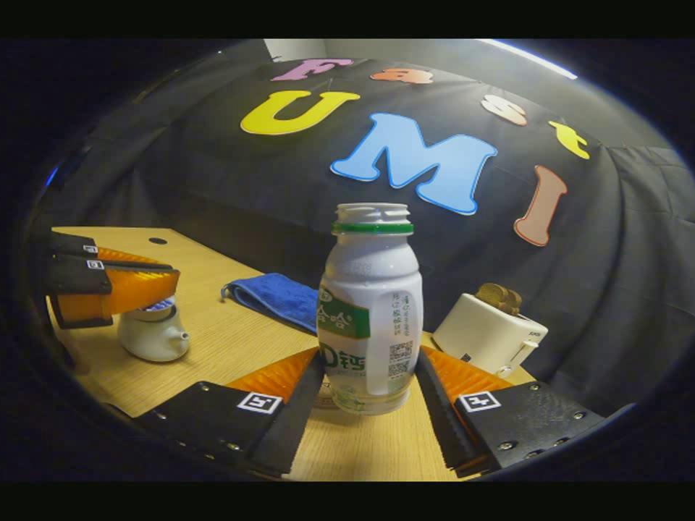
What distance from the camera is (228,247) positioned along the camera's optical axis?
0.556 meters

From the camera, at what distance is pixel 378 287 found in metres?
0.095

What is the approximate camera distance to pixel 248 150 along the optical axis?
502 mm

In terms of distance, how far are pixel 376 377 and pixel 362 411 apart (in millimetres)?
45

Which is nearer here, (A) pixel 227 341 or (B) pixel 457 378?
(B) pixel 457 378

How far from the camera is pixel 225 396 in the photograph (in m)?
0.060

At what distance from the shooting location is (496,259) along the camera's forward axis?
452 millimetres

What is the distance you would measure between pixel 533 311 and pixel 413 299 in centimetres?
63.6

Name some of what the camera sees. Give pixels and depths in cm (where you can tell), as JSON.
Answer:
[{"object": "white toaster", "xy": [490, 334], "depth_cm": 29.1}, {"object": "water bottle", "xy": [370, 311]}, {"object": "white teapot", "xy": [153, 339]}, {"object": "teapot lid", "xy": [154, 307]}]

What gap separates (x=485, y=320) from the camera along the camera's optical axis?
32.3 centimetres

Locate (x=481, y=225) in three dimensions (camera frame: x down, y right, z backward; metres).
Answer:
(-0.104, 0.322, -0.449)

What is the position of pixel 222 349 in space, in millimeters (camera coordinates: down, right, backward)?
(105, -138, -189)

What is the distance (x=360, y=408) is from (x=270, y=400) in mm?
81

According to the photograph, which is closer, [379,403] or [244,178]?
[379,403]

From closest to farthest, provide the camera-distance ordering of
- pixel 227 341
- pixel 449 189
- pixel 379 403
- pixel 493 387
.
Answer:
pixel 493 387, pixel 379 403, pixel 227 341, pixel 449 189

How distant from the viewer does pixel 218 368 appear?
15.7 centimetres

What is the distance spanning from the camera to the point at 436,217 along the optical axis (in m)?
0.464

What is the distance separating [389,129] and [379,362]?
21.95 inches
